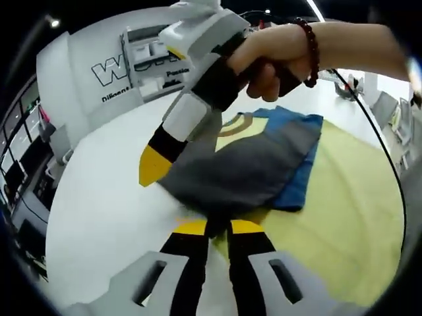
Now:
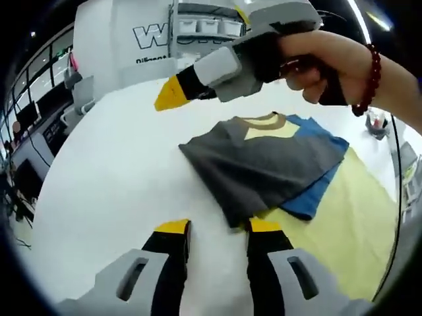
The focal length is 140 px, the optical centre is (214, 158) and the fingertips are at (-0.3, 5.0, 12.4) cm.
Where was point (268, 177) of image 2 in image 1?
[249, 180]
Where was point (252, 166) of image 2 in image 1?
[230, 175]
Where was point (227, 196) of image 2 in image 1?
[214, 211]
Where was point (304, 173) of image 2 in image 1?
[284, 163]
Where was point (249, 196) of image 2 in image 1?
[235, 204]
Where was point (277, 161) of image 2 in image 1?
[254, 161]
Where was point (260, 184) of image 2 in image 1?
[242, 189]
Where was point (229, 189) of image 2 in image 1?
[214, 203]
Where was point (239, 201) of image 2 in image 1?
[226, 212]
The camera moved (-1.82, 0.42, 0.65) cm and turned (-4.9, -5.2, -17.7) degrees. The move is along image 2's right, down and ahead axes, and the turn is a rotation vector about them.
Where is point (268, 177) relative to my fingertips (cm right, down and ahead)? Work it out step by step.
Match in image 1: (249, 180)
Lens distortion: too large to triangulate
Depth ≈ 16.6 cm
Right of the camera ≈ 6.8 cm
Down from the camera ≈ 2.4 cm
Offset = (right, down, depth) - fingertips = (6.8, 2.4, 16.6) - (-0.3, 5.0, 12.4) = (7.1, -2.6, 4.2) cm
If I closed now, would that point be between the fingertips? no
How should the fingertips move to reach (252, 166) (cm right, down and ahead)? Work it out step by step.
Match in image 1: (230, 175)
Lens distortion: too large to triangulate
Depth ≈ 17.9 cm
Right of the camera ≈ 5.1 cm
Down from the camera ≈ 1.1 cm
Offset = (right, down, depth) - fingertips = (5.1, 1.1, 17.9) - (-0.3, 5.0, 12.4) = (5.4, -3.9, 5.5) cm
If I closed now, would that point be between the fingertips? no
